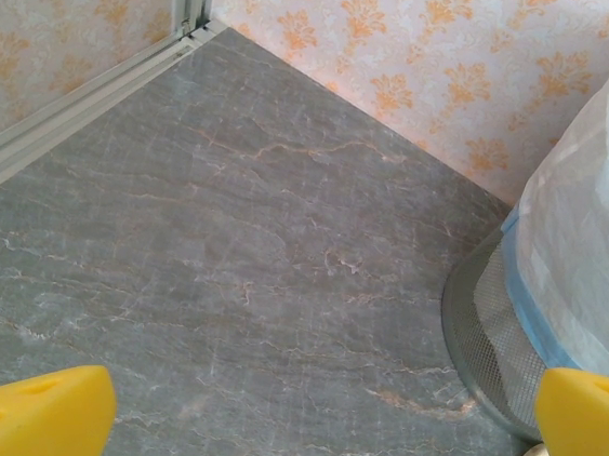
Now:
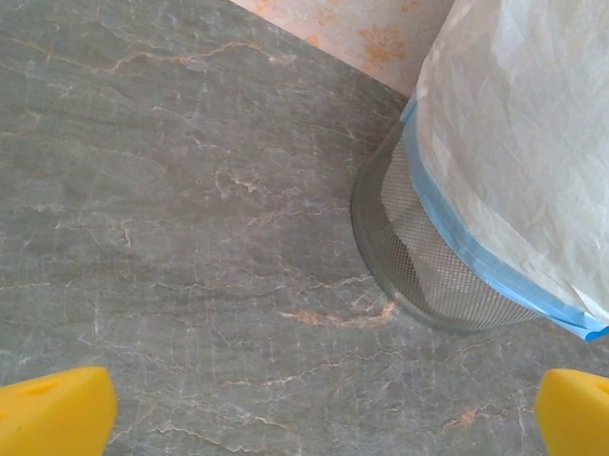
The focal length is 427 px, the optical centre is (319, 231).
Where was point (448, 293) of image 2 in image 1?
[533, 401]
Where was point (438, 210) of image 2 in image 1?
[531, 319]
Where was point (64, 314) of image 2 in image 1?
[189, 354]
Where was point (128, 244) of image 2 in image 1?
[246, 303]
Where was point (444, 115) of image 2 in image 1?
[545, 235]
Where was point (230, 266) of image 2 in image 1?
[328, 337]
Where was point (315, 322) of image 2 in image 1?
[396, 404]
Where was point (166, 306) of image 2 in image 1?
[269, 363]
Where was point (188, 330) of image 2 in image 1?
[285, 388]
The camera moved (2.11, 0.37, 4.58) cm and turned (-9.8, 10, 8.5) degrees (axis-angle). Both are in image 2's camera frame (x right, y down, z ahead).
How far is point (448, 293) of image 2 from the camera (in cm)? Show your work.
Same point in image 1: (533, 401)
Lens distortion: small
With the camera's turn undone = (533, 401) rotated by (9.8, -10, -8.5) degrees = (454, 289)
Shift in x = 454 - 448 = 6 px, too small to triangulate
Depth by eye ≈ 32.8 cm
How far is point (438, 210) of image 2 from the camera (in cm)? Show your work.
Same point in image 1: (531, 319)
Lens distortion: small
With the camera's turn undone = (531, 319) rotated by (9.8, -10, -8.5) degrees = (447, 217)
Shift in x = 447 - 438 = 9 px, too small to triangulate
Depth by eye ≈ 29.0 cm
